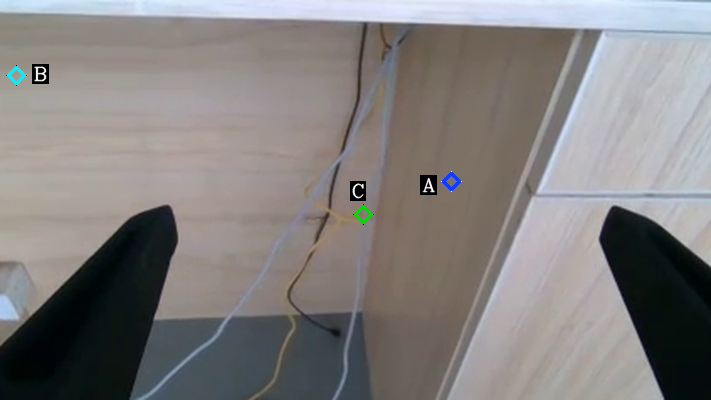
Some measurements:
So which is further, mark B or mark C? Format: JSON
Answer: {"answer": "mark C"}
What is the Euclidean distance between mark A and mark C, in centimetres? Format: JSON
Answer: {"answer_cm": 47.6}
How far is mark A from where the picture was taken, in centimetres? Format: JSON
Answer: {"answer_cm": 61.9}
